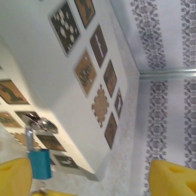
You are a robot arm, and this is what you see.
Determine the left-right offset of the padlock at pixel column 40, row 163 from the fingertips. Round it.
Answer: 4 cm to the left.
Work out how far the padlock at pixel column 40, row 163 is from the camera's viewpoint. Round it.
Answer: 17 cm.
